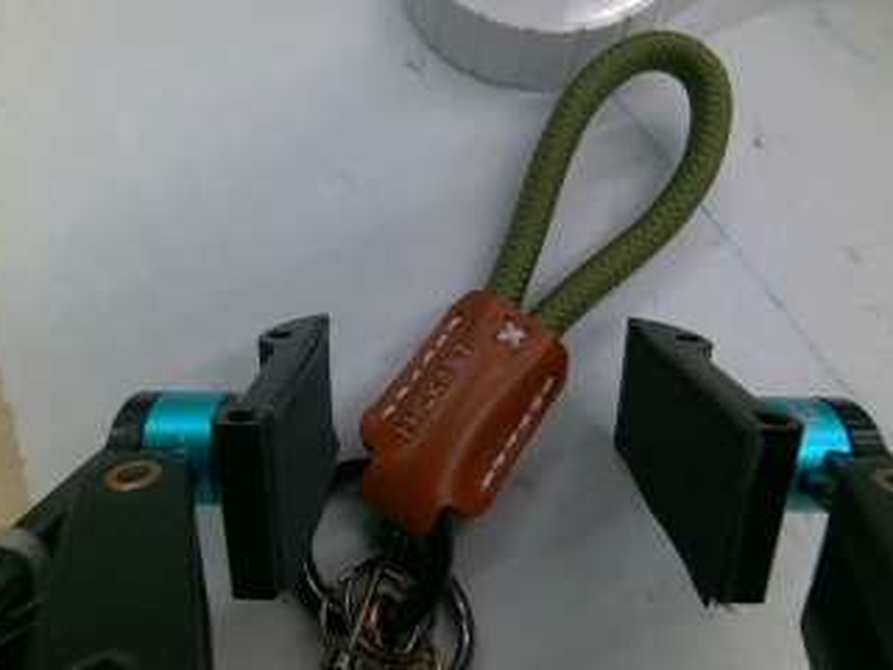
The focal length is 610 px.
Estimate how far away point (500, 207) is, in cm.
12.2
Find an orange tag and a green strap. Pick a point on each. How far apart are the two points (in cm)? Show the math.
Orange tag: at (450, 425), depth ≈ 9.5 cm
Green strap: at (671, 54), depth ≈ 11.4 cm
Offset in the image plane ≈ 8.0 cm
Depth offset = 11.4 - 9.5 = 1.9 cm
Distance = sqrt(offset in the image plane^2 + depth offset^2) = sqrt(8.0^2 + 1.9^2) = 8.2 cm
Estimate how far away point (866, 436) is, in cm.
7.2
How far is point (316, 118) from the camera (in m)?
0.128
